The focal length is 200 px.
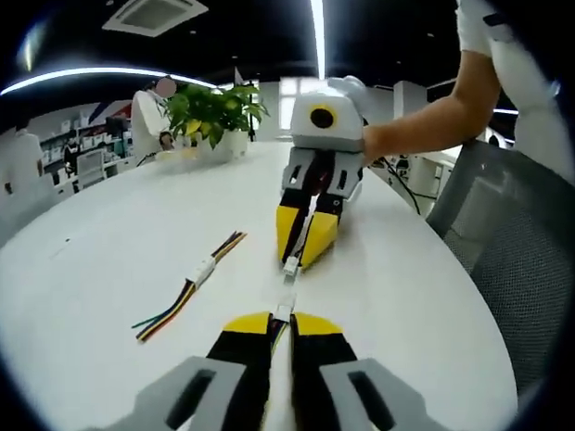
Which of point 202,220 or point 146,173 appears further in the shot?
point 146,173

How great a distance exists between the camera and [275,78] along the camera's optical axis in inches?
190.27

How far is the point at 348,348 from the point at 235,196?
1.064 feet

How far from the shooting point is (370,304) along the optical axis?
13.3 cm

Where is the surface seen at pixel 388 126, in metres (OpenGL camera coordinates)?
(0.153, 0.137, -0.248)

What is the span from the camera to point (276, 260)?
18.5 centimetres

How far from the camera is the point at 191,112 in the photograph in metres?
0.521

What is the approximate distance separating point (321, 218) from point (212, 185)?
322 mm

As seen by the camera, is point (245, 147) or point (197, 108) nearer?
point (197, 108)

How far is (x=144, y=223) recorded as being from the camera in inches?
9.59

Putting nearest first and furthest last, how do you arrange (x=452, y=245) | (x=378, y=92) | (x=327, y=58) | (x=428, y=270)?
(x=428, y=270), (x=452, y=245), (x=327, y=58), (x=378, y=92)

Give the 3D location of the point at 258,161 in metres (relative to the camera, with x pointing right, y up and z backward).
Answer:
(-0.105, 0.195, -0.686)

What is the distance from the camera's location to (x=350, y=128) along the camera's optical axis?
176 millimetres

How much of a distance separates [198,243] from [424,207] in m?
3.409

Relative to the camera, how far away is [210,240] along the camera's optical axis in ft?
0.695

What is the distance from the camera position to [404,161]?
3.331 meters

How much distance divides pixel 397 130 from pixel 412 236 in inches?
6.24

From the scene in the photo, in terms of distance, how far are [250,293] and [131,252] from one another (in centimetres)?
16.4

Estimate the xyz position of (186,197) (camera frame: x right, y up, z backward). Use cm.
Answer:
(-19.6, 3.6, -34.5)

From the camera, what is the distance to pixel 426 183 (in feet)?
9.745

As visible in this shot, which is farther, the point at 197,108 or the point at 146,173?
the point at 146,173

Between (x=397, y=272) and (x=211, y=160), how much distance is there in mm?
657

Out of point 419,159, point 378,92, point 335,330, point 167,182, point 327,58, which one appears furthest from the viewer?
point 378,92
